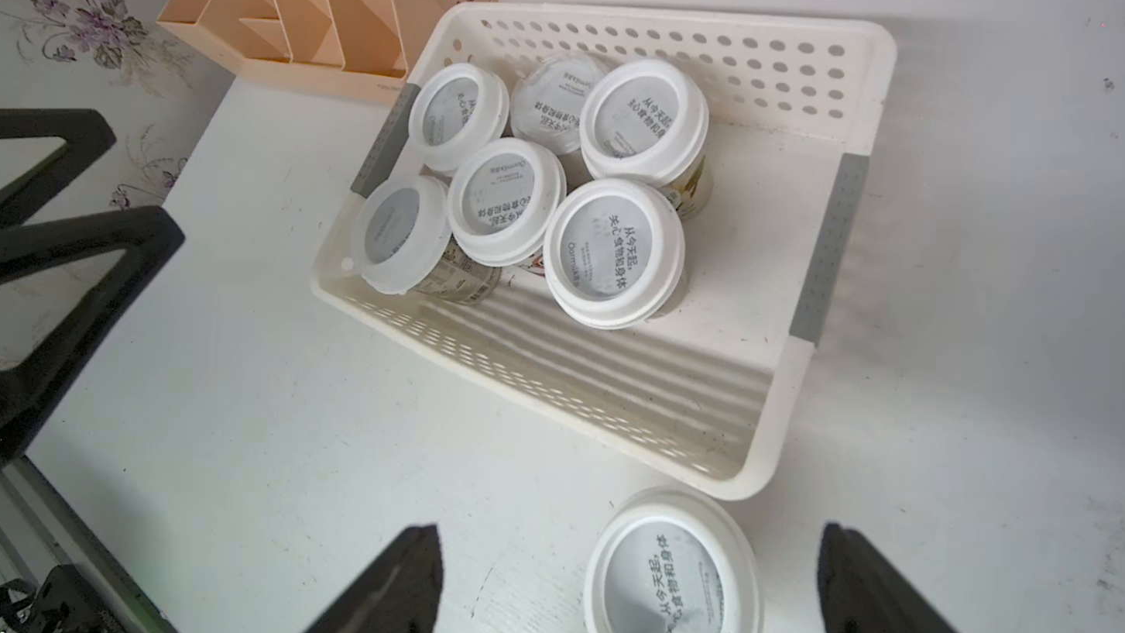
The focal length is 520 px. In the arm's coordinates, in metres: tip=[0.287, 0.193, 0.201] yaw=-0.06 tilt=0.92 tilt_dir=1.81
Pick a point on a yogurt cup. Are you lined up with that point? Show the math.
Yogurt cup: at (670, 597)
Where the gripper would land if it went straight down: (737, 527)
Error right in the picture ≈ -0.031 m
Error up in the picture ≈ -0.025 m
Picture right, in the arm's axes = (cos(yaw), sin(yaw)) = (cos(-0.06), sin(-0.06)) = (0.998, -0.060)
Picture up, in the arm's axes = (-sin(yaw), cos(yaw)) = (0.060, 0.998)
Move = error right · picture right + error up · picture up = -0.031 · (0.998, -0.060) + (-0.025) · (0.060, 0.998) = (-0.032, -0.023) m
New position = tip + move = (0.287, 0.193) + (-0.032, -0.023) = (0.255, 0.170) m
Distance to move = √((-0.032)² + (-0.023)²) = 0.039 m
Lined up (within 0.02 m)? 0.039 ≥ 0.02, so no
